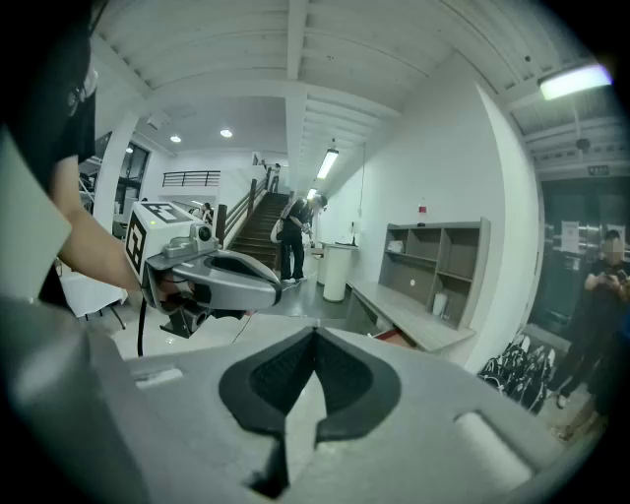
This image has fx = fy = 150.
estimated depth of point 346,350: 0.07 metres
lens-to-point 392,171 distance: 1.51 metres
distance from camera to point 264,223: 4.18 metres
